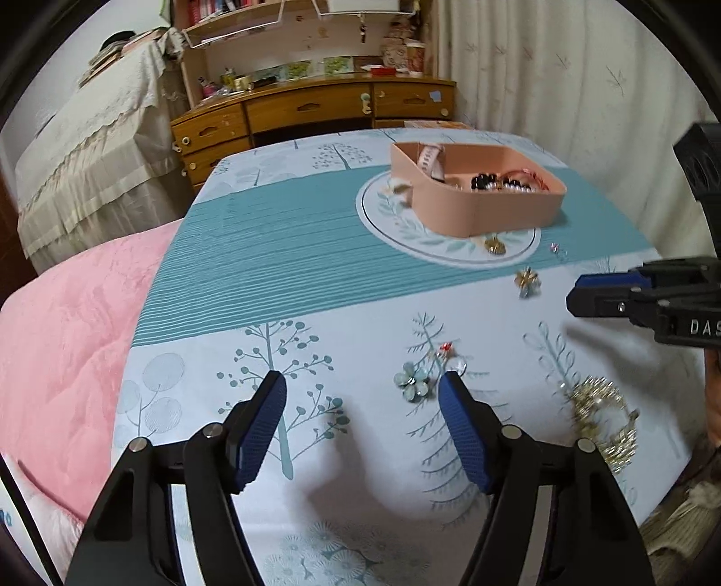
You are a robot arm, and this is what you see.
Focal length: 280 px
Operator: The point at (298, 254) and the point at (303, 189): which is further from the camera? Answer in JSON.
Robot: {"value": "point at (303, 189)"}
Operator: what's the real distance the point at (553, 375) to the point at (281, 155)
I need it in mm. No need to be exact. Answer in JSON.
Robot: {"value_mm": 468}
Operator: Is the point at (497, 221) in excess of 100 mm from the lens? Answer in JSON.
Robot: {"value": true}
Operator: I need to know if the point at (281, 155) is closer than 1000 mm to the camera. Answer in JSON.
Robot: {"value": true}
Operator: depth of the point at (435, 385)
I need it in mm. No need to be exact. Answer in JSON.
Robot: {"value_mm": 154}
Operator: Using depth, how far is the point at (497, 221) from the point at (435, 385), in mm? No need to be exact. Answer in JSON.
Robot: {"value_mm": 168}
